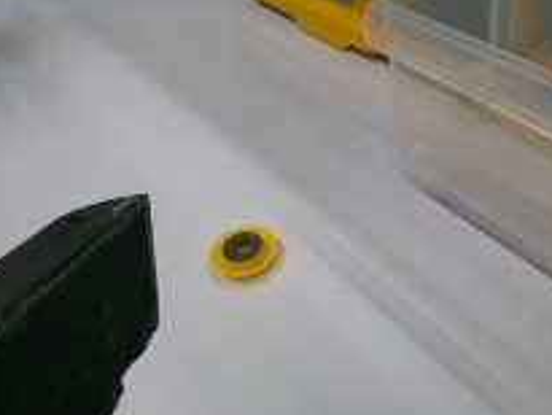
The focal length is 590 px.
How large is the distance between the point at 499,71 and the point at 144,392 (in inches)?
6.72

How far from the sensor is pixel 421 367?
0.704 feet

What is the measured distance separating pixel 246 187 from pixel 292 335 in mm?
95

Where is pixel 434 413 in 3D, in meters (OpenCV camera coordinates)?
(0.055, 0.071, 0.201)

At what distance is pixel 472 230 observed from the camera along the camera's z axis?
257 mm

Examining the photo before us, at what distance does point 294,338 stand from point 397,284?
1.86 inches

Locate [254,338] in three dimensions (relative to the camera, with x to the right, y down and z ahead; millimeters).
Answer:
(-7, 51, 239)

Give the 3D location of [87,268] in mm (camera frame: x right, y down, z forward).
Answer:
(-22, 7, 77)

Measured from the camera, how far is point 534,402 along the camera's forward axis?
7.69 inches

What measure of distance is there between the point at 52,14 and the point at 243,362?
15.36 inches

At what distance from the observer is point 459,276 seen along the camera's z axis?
0.239 metres

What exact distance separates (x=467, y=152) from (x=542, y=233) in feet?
0.137

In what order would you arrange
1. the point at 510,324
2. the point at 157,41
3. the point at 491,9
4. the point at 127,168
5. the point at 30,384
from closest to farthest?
the point at 30,384 → the point at 510,324 → the point at 491,9 → the point at 127,168 → the point at 157,41

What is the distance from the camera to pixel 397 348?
0.222m

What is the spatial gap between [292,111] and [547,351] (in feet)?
0.660

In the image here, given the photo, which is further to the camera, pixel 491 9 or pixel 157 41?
pixel 157 41

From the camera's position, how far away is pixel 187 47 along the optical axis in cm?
43.2

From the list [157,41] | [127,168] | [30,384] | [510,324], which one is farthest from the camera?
[157,41]

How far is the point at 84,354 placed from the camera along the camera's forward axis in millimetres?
78

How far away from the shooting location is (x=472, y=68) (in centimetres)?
17.9

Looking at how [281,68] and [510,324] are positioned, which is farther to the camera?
[281,68]

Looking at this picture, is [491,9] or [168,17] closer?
[491,9]

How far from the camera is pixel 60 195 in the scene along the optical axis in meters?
0.328
